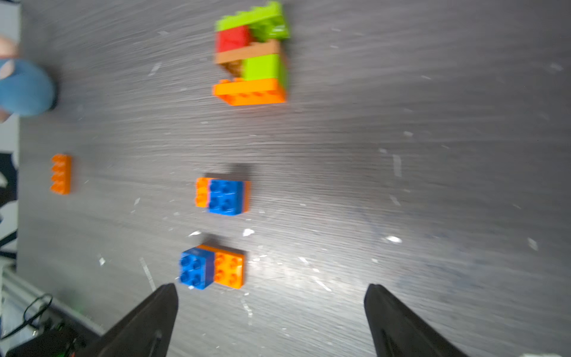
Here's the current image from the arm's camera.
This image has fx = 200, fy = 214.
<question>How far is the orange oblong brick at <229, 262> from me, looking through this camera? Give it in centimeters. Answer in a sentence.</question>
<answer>The distance between the lens and the orange oblong brick at <229, 262> is 21.6 cm.</answer>
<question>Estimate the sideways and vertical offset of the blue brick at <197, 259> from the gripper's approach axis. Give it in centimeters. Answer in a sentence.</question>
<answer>In the gripper's own frame, pointing the fingers straight at the blue brick at <197, 259> calls for a shift of 8.5 cm left and 7.7 cm down.</answer>
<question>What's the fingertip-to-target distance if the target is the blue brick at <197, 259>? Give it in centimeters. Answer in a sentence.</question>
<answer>The blue brick at <197, 259> lies roughly 14.6 cm from the fingertips.</answer>
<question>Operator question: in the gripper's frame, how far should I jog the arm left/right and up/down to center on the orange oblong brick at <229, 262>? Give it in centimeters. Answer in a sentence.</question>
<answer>To center the orange oblong brick at <229, 262> on the tool axis, the gripper moves 5.3 cm left and 8.4 cm down.</answer>
